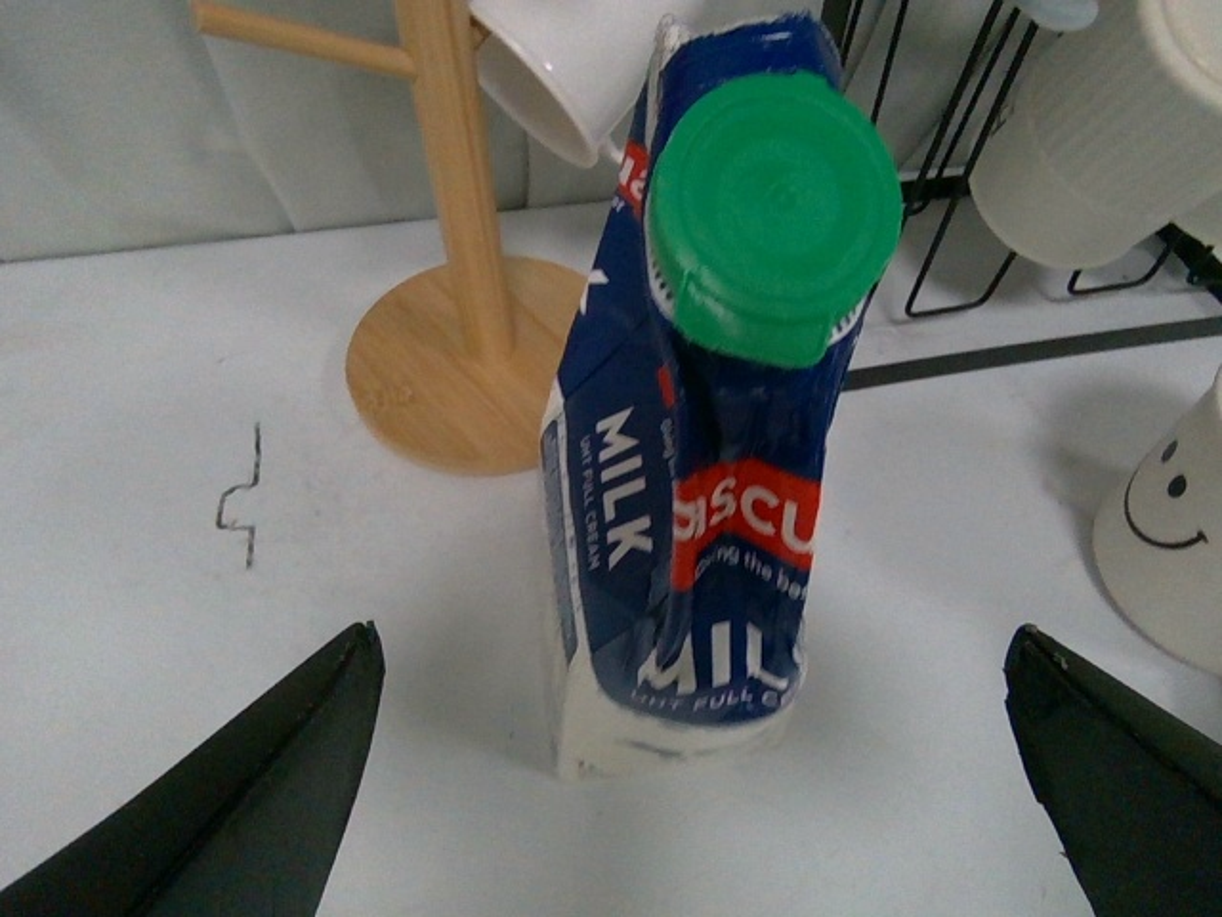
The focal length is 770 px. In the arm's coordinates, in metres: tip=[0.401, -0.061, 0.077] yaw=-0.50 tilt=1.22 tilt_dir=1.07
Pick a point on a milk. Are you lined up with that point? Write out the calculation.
Milk: at (736, 480)
Spot straight below the gripper: (628, 886)
Gap right in the image ≈ 0.009 m
Gap up in the image ≈ 0.020 m
Image right, in the arm's axes = (cos(yaw), sin(yaw)) = (cos(-0.50), sin(-0.50)) = (0.878, -0.479)
Image up, in the arm's axes = (-sin(yaw), cos(yaw)) = (0.479, 0.878)
Move = gap right · image right + gap up · image up = 0.009 · (0.878, -0.479) + 0.020 · (0.479, 0.878) = (0.017, 0.013) m
New position = tip + move = (0.401, -0.061) + (0.017, 0.013) = (0.418, -0.048) m
Distance to move = √(0.017² + 0.013²) = 0.021 m
Lined up (within 0.02 m)? 0.021 ≥ 0.02, so no
